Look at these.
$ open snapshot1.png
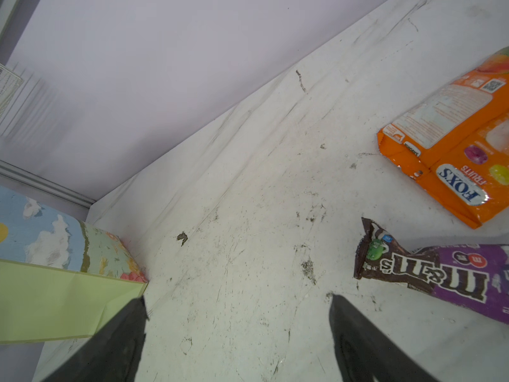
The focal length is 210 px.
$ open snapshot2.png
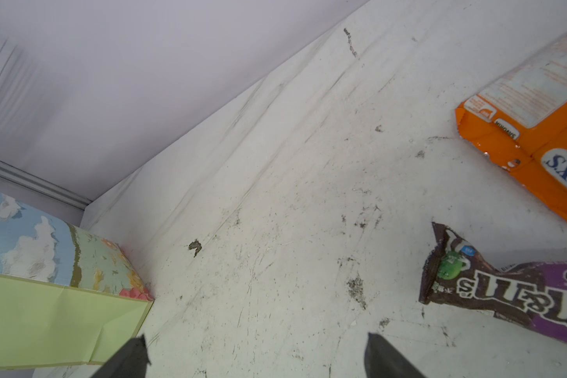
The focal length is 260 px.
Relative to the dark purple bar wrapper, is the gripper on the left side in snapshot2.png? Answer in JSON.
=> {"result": true}
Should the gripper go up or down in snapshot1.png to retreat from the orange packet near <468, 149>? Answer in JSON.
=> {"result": "down"}
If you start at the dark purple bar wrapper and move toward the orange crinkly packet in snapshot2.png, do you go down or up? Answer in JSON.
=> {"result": "up"}
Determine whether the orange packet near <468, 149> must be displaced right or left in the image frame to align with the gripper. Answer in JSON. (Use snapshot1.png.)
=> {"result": "left"}
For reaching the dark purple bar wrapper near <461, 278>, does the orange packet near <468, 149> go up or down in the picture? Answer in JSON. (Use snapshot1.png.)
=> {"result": "down"}
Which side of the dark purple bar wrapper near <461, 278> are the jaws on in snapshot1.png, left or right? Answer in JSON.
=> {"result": "left"}
